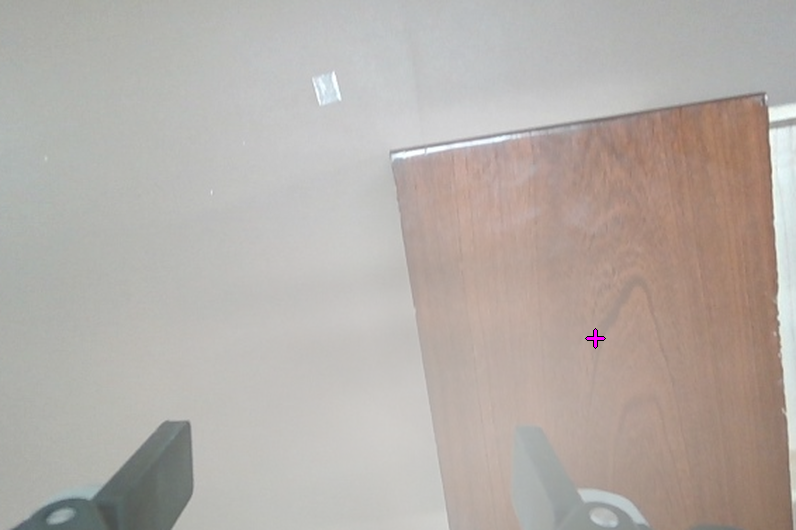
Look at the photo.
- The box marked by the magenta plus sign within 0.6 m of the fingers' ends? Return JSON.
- {"result": true}
